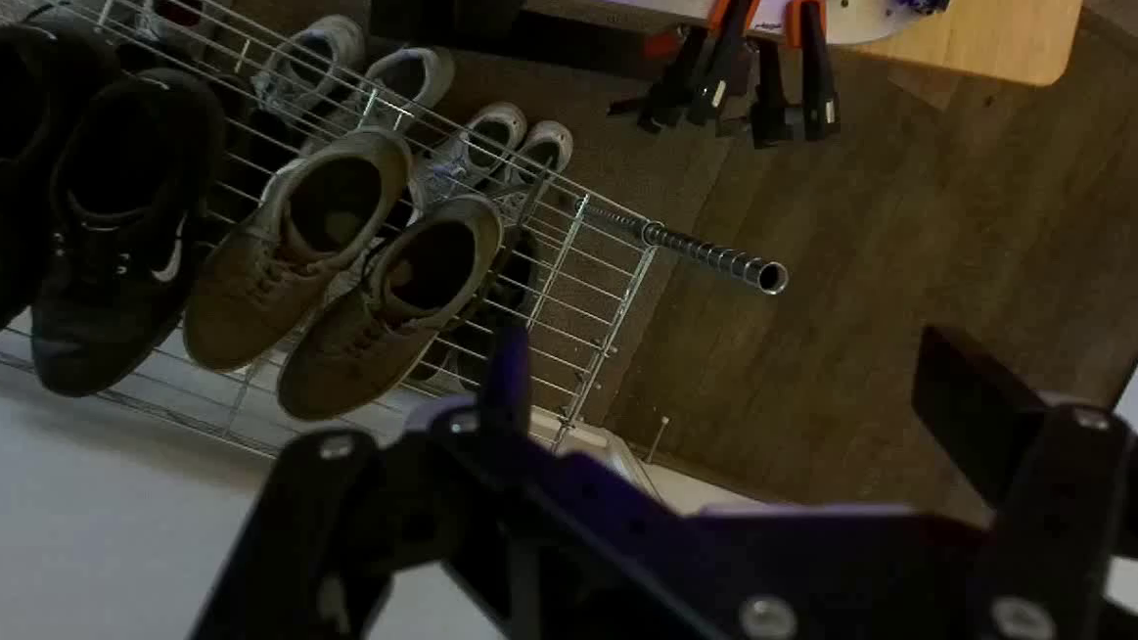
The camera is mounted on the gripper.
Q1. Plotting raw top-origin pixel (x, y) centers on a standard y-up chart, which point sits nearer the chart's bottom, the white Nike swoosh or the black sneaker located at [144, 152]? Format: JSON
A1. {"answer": "the black sneaker"}

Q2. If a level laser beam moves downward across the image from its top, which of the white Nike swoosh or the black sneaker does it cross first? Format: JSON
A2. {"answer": "the black sneaker"}

